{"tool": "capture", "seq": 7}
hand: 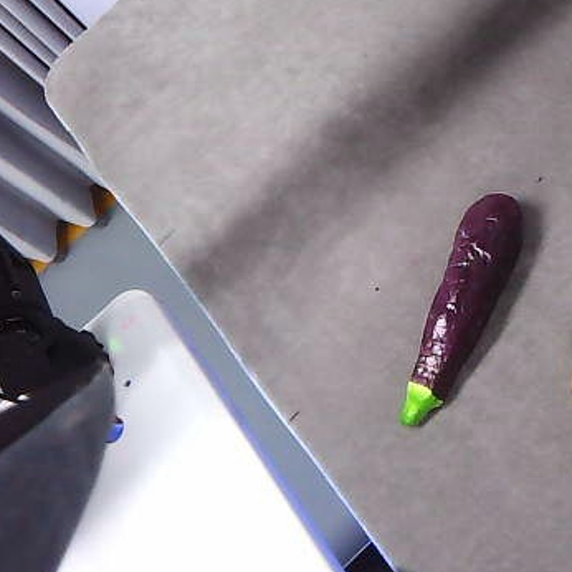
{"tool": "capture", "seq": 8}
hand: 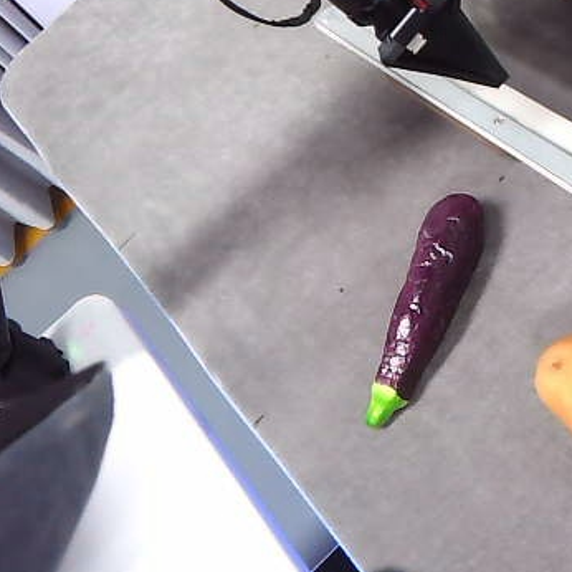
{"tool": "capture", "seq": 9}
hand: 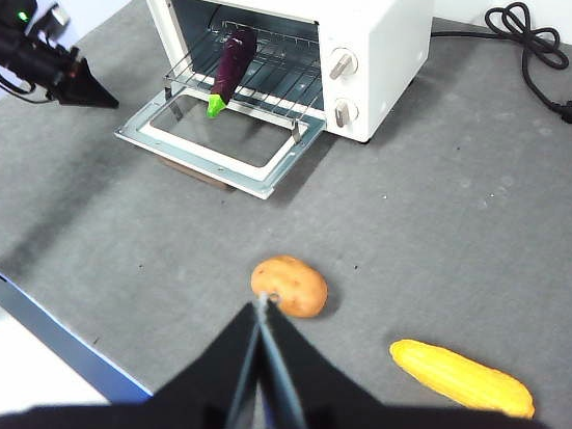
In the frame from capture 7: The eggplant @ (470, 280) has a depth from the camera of 489 millimetres.
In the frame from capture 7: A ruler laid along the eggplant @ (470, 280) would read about 162 millimetres.
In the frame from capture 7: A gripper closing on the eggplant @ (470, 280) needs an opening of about 39 millimetres.
